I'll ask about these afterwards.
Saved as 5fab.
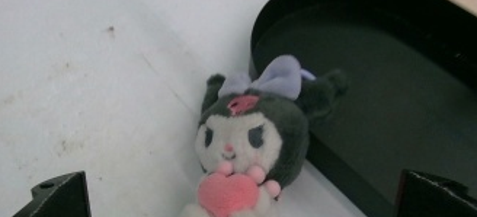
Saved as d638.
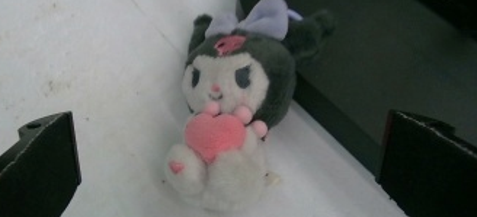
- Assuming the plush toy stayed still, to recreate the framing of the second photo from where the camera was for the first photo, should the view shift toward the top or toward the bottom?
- toward the bottom
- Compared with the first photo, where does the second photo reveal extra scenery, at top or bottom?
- bottom
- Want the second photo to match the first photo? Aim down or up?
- up
